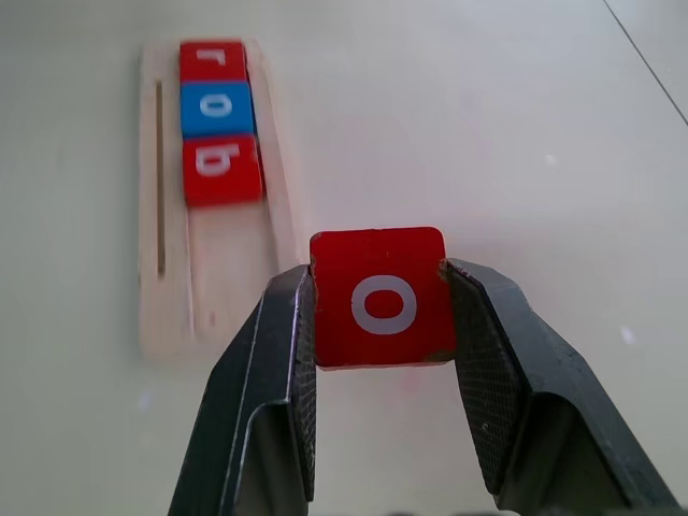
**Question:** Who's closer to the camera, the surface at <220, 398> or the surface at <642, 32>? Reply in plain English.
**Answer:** The surface at <220, 398> is closer.

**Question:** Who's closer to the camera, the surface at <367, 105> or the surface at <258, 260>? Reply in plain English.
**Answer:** The surface at <258, 260> is closer.

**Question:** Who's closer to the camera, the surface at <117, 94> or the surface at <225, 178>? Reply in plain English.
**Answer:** The surface at <225, 178> is closer.

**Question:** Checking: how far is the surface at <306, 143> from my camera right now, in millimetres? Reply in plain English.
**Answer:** That's 199 mm.

